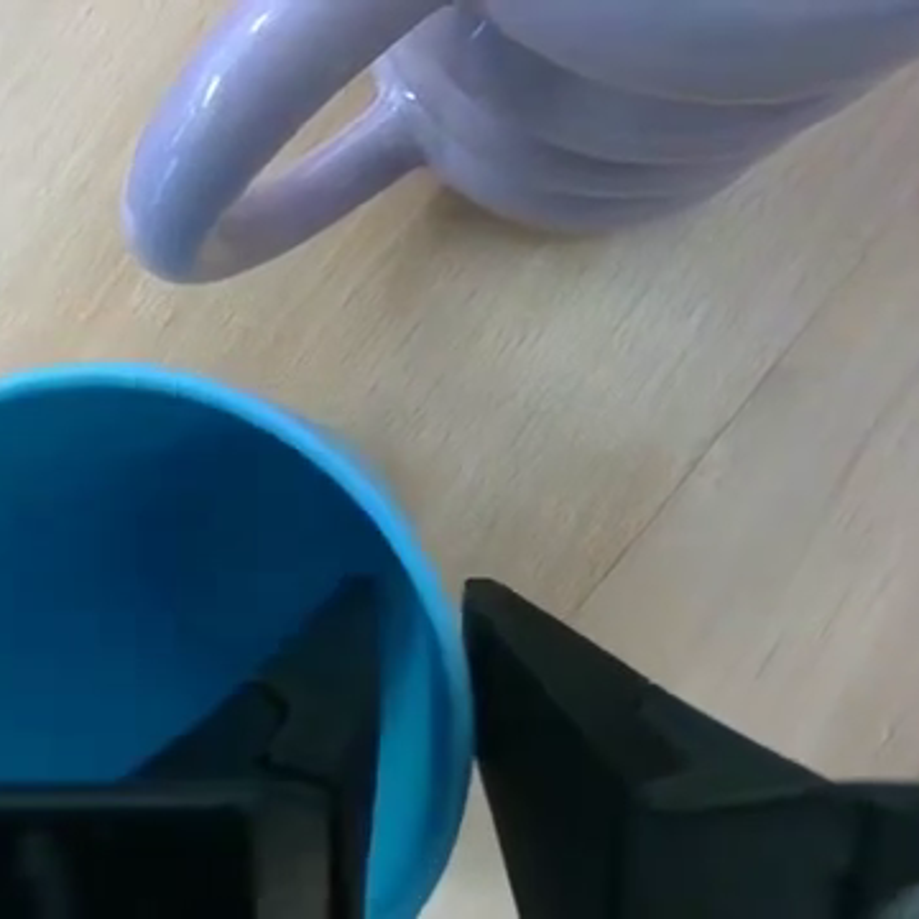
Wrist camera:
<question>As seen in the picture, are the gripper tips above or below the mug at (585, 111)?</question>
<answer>below</answer>
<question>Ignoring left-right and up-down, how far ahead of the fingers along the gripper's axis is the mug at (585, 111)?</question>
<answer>0.034 metres</answer>
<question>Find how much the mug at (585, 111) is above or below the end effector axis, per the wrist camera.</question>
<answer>up by 0.063 metres</answer>
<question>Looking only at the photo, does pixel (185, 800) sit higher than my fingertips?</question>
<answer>no</answer>
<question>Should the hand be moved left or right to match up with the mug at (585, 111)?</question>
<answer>right</answer>
